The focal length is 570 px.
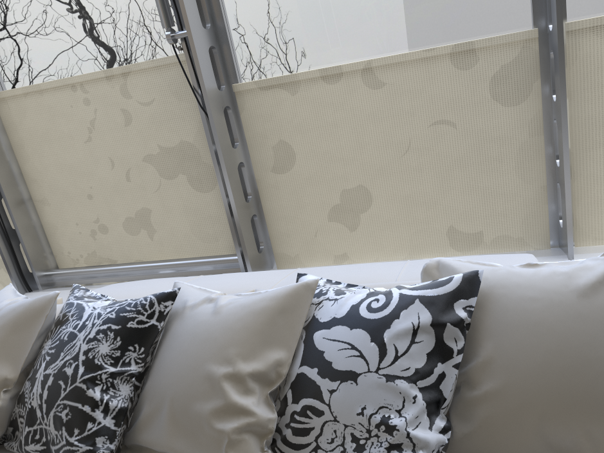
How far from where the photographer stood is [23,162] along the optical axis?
3.38 m

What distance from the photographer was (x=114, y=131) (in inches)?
124

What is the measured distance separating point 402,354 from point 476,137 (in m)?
1.61

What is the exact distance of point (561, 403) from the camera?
50.1 inches

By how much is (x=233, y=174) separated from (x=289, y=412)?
5.31ft

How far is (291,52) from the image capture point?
9.19 ft

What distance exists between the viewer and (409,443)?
127 cm

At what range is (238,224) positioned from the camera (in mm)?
2892

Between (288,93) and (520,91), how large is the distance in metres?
1.08

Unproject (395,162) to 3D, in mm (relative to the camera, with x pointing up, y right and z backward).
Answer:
(316, 461, -2818)

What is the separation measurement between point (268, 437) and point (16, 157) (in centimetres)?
271

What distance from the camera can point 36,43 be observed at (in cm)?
313

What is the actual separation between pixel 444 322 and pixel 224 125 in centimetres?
177

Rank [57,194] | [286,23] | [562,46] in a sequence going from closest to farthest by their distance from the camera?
1. [562,46]
2. [286,23]
3. [57,194]

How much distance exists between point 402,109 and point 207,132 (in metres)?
0.97

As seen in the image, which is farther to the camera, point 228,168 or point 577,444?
point 228,168

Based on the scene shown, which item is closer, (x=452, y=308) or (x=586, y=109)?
(x=452, y=308)

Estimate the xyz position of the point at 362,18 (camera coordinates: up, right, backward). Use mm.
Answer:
(970, 283, -2659)

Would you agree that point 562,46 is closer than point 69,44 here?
Yes

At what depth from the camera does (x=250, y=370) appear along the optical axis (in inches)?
58.0

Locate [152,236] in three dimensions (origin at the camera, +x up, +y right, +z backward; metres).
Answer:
(-0.06, -0.88, -3.36)

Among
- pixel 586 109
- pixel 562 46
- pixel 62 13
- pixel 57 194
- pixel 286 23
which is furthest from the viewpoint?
pixel 57 194

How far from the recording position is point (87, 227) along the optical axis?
3.45m
